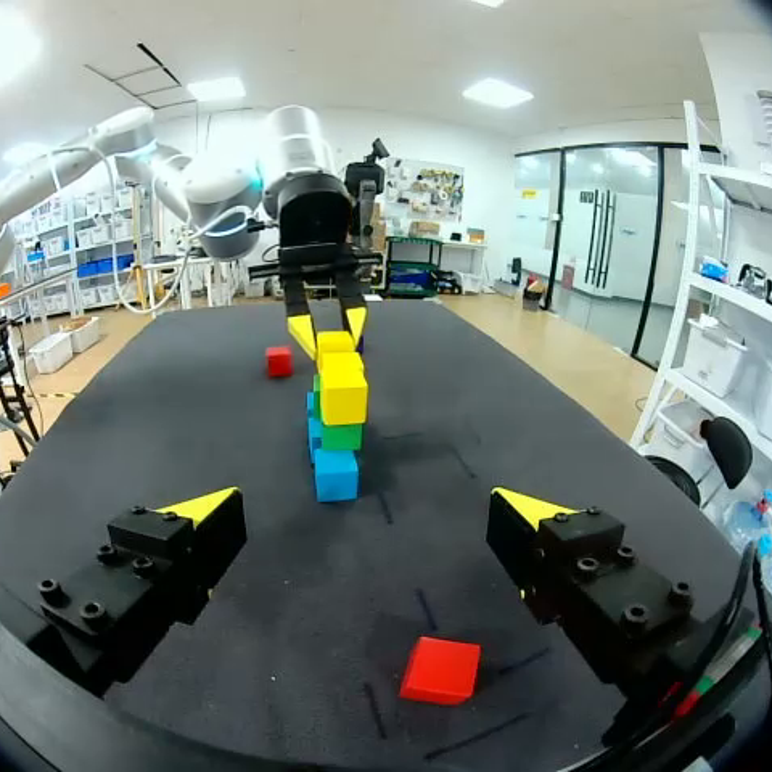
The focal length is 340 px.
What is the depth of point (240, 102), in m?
2.903
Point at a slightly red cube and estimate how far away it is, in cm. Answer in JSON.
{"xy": [430, 663], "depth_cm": 11.1}
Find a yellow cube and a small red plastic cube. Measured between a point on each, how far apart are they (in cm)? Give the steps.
Yellow cube: at (344, 386), depth ≈ 22.6 cm
Small red plastic cube: at (277, 357), depth ≈ 41.9 cm
Gap across the image ≈ 11.0 cm
Depth gap = 41.9 - 22.6 = 19.3 cm
Distance = sqrt(gap across the image^2 + depth gap^2) = sqrt(11.0^2 + 19.3^2) = 22.2 cm
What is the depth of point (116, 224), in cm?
308.1
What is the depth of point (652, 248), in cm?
243.0
